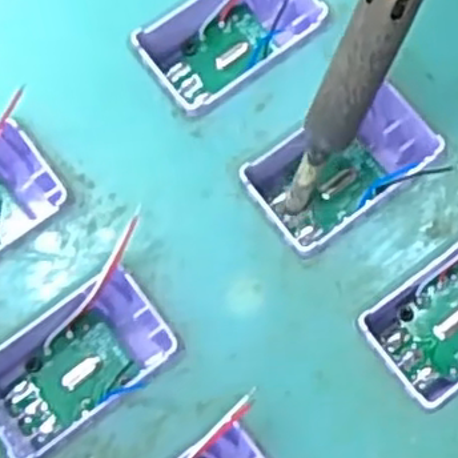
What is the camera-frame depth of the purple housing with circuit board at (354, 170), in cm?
14.4
